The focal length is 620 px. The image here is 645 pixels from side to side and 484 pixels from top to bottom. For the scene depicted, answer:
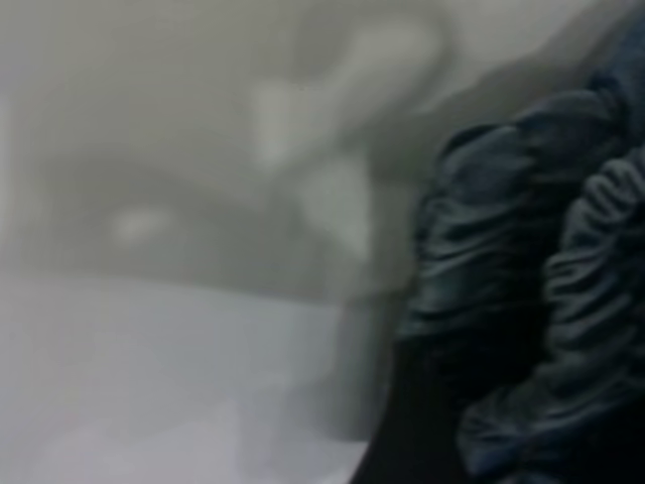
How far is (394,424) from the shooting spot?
95mm

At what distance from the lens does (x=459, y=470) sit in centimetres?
8.1

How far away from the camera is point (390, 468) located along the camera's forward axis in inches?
3.24

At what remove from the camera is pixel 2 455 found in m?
0.129

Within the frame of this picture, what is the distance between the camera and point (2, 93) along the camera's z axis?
4.51 inches

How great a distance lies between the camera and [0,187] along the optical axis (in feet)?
0.386
